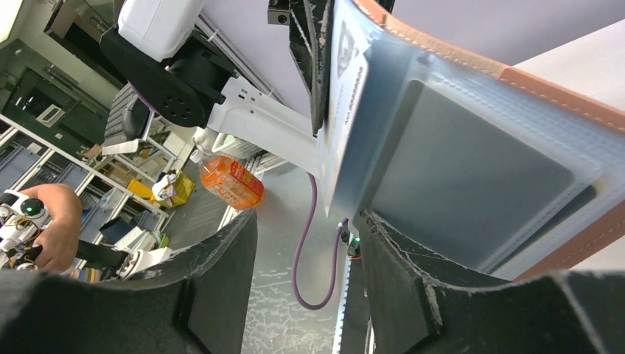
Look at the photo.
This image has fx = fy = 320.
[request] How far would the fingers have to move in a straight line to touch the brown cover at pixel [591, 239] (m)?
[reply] 0.106m
